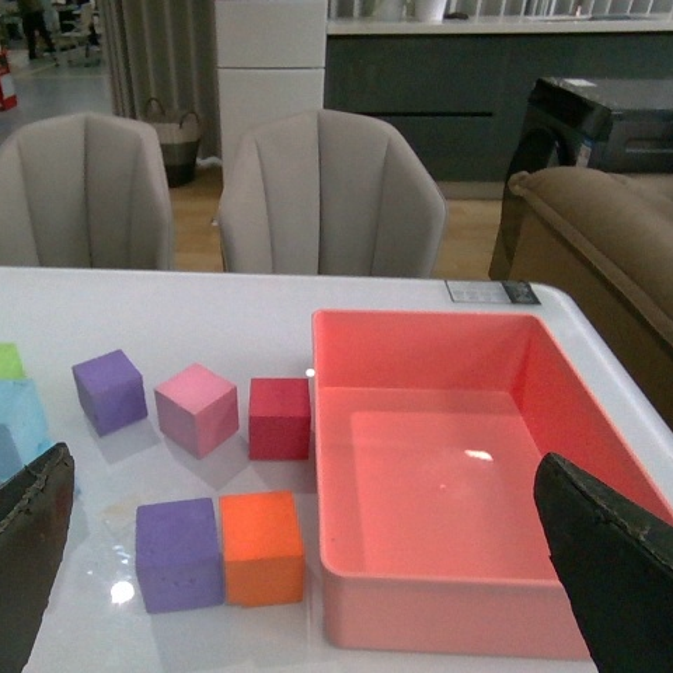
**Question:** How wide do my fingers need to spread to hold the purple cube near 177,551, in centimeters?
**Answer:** 6 cm.

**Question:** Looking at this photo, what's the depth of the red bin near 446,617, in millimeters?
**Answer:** 370 mm.

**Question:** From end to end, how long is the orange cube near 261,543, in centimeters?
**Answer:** 8 cm.

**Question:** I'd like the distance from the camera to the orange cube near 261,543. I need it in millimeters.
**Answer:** 410 mm.

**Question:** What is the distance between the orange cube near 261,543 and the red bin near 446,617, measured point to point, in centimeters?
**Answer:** 13 cm.

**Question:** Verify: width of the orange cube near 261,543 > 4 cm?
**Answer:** Yes.

